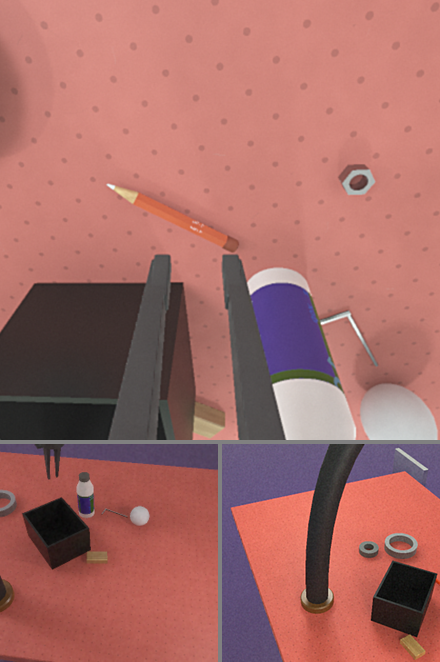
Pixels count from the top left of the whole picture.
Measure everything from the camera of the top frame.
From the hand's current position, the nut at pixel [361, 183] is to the right.
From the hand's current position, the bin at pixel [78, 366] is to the left.
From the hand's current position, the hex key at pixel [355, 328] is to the right.
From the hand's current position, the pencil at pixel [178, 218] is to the left.
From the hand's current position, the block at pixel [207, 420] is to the right.
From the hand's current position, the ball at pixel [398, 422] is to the right.
